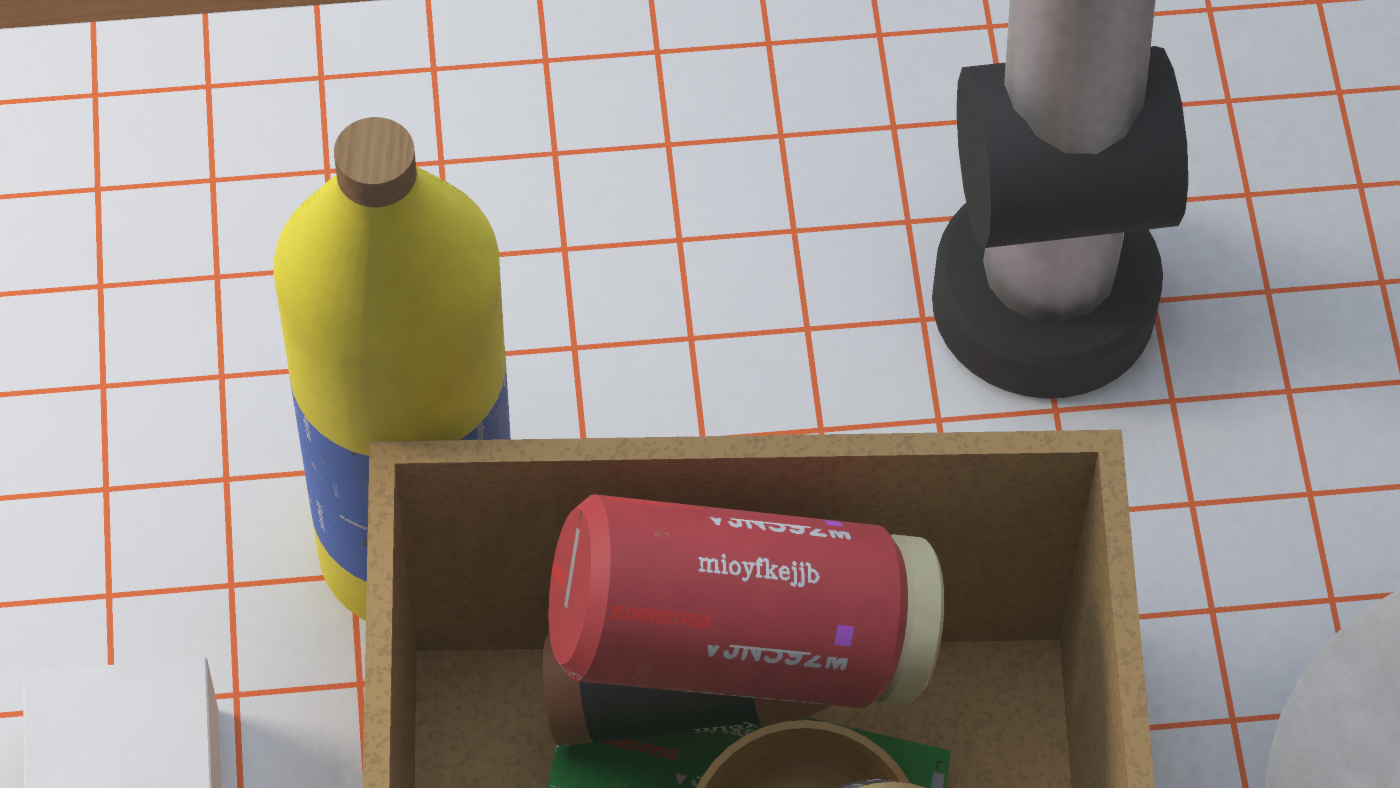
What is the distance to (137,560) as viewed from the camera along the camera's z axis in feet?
5.546

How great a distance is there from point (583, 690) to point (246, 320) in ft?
0.956

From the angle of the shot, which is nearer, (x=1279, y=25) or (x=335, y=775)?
(x=335, y=775)

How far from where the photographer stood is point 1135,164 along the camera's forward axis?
63.56 inches

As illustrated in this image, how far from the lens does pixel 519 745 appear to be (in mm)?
1644

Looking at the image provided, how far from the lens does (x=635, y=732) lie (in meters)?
1.573

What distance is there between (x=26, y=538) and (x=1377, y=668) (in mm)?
593

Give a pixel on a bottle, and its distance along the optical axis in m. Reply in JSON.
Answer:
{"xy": [385, 329], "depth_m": 1.466}

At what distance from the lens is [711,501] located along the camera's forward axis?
5.104 ft

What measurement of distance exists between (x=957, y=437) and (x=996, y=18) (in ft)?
1.220

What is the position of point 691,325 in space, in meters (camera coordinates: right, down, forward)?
(-0.004, -0.031, 1.755)

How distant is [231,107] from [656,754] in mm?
408

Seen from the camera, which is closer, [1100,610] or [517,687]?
[1100,610]

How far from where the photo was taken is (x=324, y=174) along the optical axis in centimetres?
179.4

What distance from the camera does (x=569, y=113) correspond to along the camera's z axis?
1.813 m

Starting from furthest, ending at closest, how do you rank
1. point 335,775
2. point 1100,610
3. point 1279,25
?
point 1279,25 → point 335,775 → point 1100,610

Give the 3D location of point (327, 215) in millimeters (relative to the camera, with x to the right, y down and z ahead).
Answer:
(-141, -68, 1454)

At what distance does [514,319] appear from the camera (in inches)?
69.10
